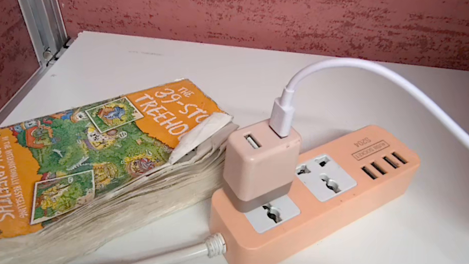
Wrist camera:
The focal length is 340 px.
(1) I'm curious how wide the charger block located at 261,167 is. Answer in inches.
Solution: The charger block located at 261,167: about 1.8 inches.
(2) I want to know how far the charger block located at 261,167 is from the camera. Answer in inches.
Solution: It's roughly 7.7 inches from the lens.
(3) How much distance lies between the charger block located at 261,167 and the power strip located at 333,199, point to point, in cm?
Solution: Somewhere around 6.7 centimetres.
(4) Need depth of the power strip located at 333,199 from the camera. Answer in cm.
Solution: Close to 22.9 centimetres.
